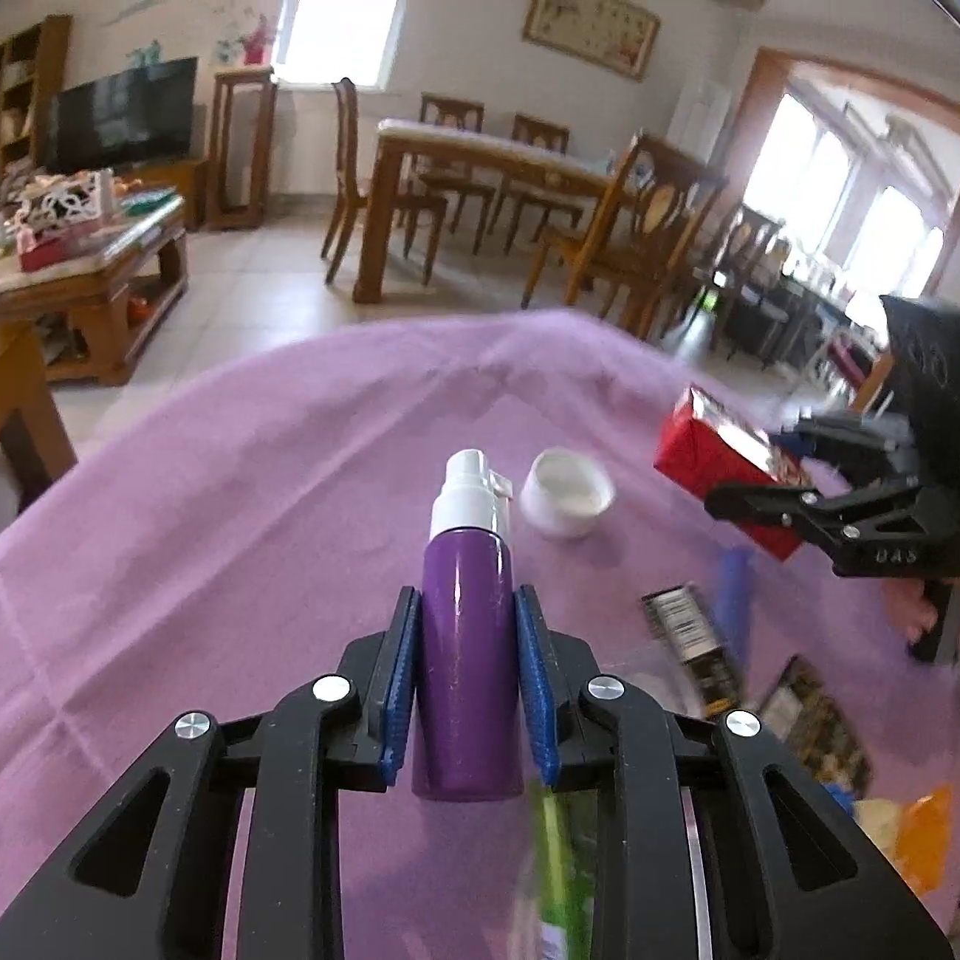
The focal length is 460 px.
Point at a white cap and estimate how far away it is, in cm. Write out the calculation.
Position in the image: (567, 501)
Endpoints: (530, 468), (597, 521)
Size in pixels = √((597 - 530)² + (521 - 468)²) = 85 px
Actual size ≈ 3.7 cm
Distance = focal length × actual size / size in pixels = 460 × 3.7 / 85 = 20.0 cm
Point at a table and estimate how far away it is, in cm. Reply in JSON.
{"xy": [178, 518], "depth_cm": 14.4}
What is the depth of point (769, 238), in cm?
185.3
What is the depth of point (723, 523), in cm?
21.6
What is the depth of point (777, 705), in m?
0.147
